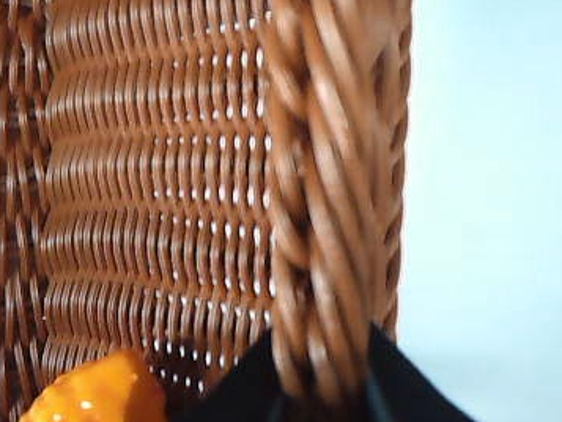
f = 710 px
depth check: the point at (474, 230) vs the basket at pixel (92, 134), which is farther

The point at (474, 230)

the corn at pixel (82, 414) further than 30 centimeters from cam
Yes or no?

No

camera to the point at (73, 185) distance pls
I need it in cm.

Approx. 23.9 centimeters

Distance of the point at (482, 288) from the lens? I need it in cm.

Approx. 32.7 centimeters

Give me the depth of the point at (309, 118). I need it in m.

Approx. 0.102 meters

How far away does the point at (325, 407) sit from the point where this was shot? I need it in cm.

Approx. 10.3 centimeters

